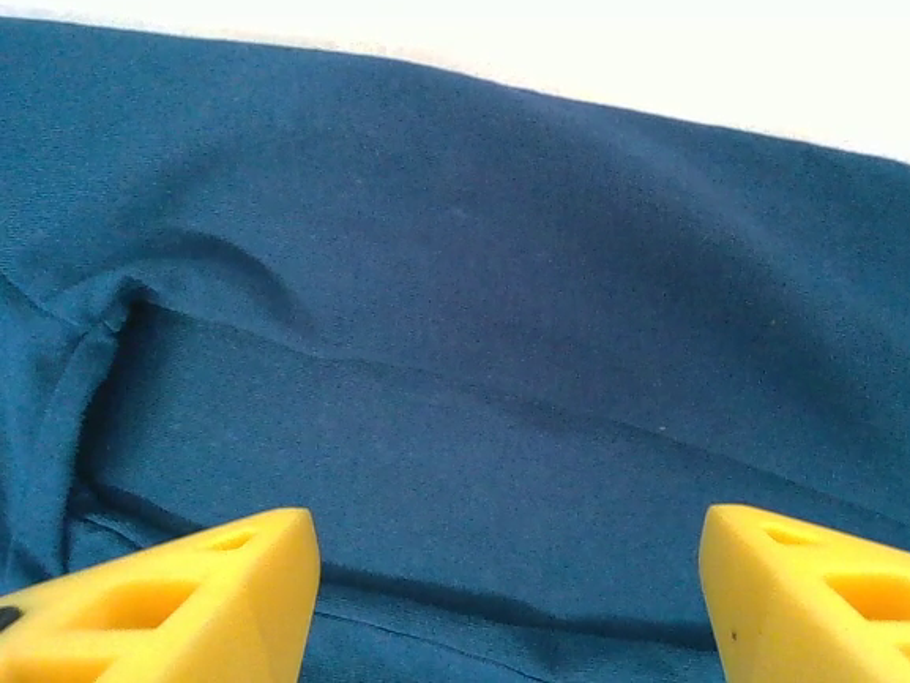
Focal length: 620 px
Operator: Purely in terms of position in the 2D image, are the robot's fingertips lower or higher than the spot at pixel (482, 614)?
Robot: Higher.
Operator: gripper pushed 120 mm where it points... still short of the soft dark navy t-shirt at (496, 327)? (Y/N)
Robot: N.
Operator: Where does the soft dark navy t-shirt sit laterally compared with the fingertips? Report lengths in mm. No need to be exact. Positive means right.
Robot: -2
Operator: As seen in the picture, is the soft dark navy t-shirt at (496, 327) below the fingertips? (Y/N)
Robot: N.
